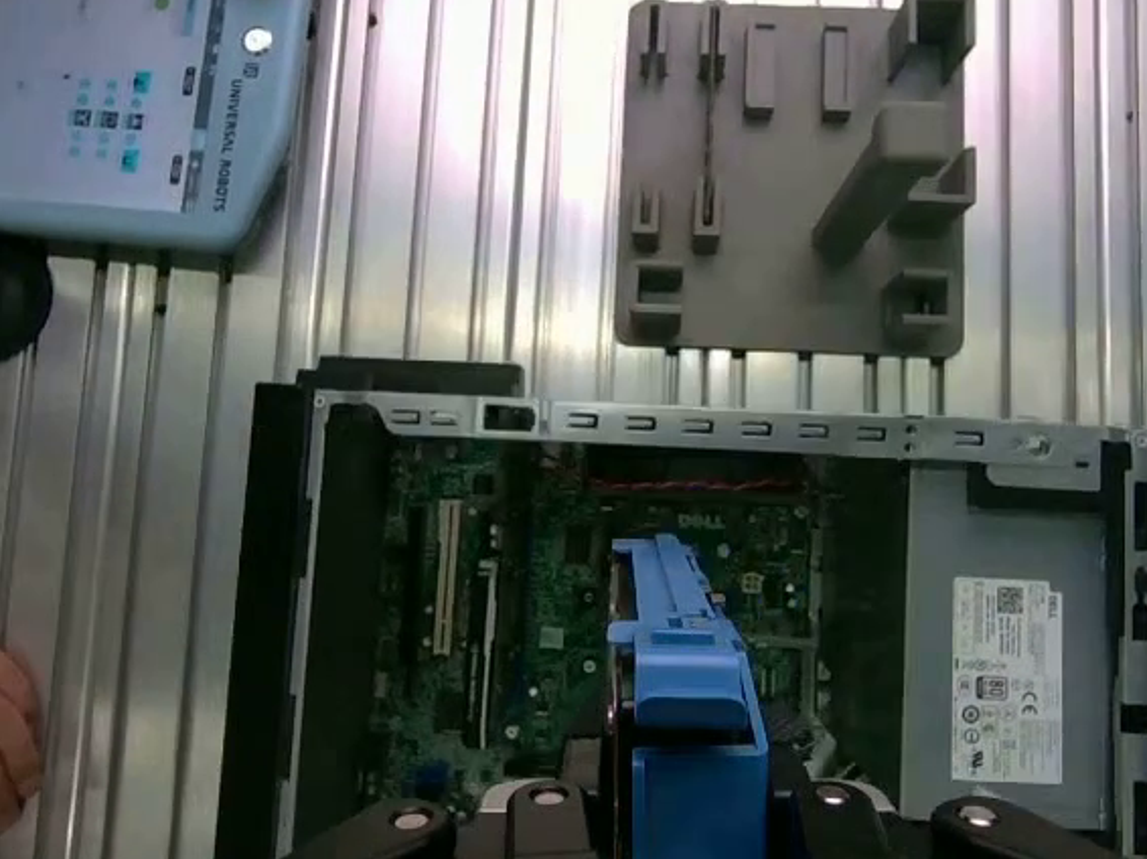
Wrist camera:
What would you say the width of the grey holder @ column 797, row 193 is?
approx. 203 millimetres
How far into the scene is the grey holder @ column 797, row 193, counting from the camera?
approx. 487 millimetres
